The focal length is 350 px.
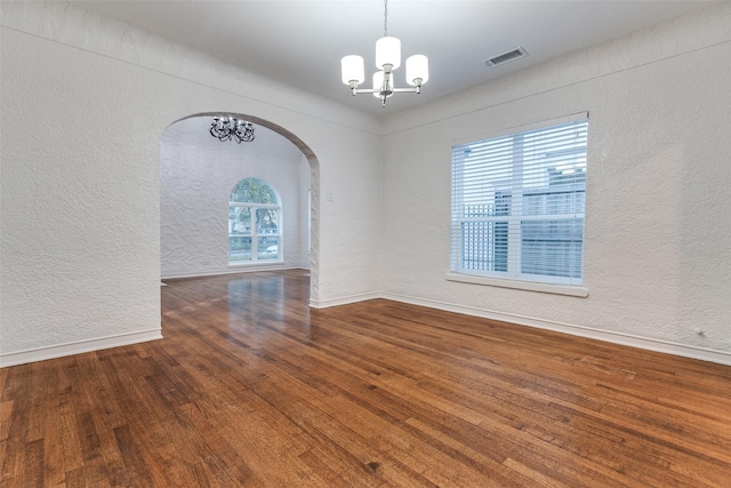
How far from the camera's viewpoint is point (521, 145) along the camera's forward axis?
4.07m

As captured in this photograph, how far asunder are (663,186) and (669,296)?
0.98m

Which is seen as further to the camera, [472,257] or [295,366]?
[472,257]

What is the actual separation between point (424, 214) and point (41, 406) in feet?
14.2

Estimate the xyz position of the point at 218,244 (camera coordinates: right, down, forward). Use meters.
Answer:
(-3.66, 0.00, 8.62)

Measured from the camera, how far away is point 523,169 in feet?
13.3

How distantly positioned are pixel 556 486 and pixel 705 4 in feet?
12.4

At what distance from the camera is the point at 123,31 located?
10.3 feet

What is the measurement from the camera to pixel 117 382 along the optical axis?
2445 millimetres

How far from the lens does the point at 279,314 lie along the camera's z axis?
4465 mm

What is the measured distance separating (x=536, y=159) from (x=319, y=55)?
2647 millimetres

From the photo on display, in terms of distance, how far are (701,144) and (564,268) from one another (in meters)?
1.55

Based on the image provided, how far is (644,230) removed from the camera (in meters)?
3.21

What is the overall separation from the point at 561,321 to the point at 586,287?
18.0 inches

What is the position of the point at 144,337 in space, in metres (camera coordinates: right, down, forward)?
(-2.15, 0.91, 3.36)

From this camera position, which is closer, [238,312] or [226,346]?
[226,346]

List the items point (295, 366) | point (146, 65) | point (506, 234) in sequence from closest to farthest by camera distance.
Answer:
point (295, 366) < point (146, 65) < point (506, 234)

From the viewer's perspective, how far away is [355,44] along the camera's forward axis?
3340mm

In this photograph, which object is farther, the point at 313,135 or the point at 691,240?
the point at 313,135

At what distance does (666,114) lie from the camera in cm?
309

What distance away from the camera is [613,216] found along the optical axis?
3.38 meters

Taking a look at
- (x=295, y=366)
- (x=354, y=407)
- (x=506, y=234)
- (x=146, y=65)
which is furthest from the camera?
(x=506, y=234)

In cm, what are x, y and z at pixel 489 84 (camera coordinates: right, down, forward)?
(152, -196, 425)
